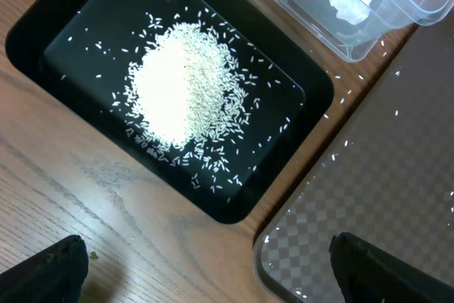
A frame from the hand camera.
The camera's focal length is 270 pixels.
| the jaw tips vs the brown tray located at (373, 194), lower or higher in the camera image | Lower. |
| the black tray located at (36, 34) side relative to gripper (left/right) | Left. |
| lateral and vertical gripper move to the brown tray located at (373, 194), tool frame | 20.2 centimetres right / 11.8 centimetres down. |
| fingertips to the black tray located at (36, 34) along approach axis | 20.1 centimetres. |
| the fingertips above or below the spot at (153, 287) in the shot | Above. |
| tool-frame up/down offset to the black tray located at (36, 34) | 6.0 centimetres up. |
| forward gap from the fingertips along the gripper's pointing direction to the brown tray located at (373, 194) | 20.3 centimetres. |
